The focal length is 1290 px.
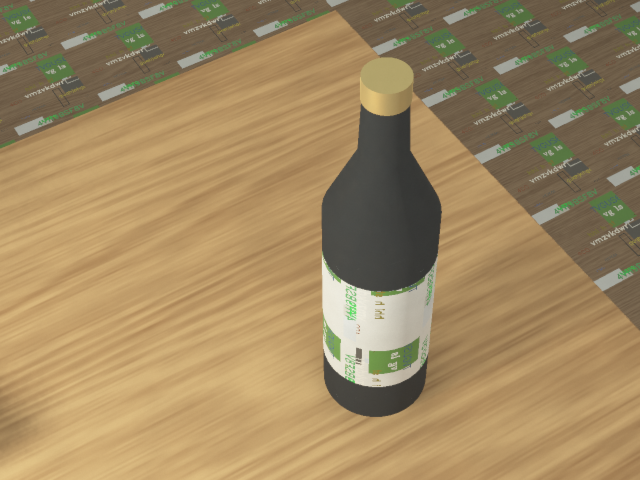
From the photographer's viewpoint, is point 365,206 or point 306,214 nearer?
point 365,206

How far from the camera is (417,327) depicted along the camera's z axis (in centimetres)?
86.5

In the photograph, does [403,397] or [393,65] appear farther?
[403,397]

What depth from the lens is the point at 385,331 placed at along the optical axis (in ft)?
2.792

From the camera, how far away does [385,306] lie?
830mm

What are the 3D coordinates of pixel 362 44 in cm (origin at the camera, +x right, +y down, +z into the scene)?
(3.9, -18.0, 118.7)

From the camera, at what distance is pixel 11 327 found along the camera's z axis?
0.987 metres

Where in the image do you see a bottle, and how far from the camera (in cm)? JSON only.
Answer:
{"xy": [379, 255], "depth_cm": 79.0}

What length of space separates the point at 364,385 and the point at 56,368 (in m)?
0.236

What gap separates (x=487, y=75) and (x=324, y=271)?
5.369 ft

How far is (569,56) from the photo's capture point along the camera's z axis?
244.8 centimetres

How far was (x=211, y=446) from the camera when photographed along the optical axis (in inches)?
36.19

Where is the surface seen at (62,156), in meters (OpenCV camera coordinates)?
(-0.220, -0.071, 1.101)

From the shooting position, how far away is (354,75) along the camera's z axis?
3.809ft

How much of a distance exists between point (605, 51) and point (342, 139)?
4.822 feet

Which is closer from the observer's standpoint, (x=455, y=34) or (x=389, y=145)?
(x=389, y=145)

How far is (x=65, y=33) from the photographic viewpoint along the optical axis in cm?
250.4

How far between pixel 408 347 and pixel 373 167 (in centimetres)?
16.4
